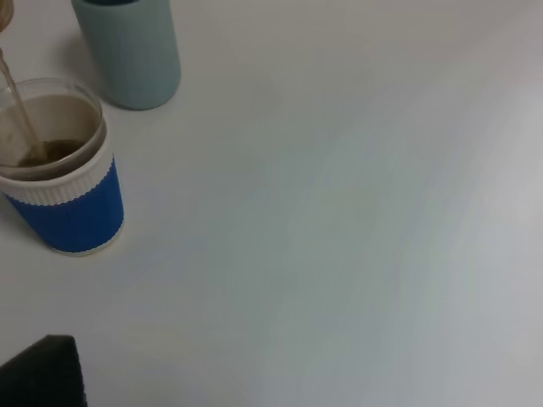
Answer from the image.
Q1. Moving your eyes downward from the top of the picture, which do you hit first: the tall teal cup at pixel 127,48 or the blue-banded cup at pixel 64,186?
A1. the tall teal cup

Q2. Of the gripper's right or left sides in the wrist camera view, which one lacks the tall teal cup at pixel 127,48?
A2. right

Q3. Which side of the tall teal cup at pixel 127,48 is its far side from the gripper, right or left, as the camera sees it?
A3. left

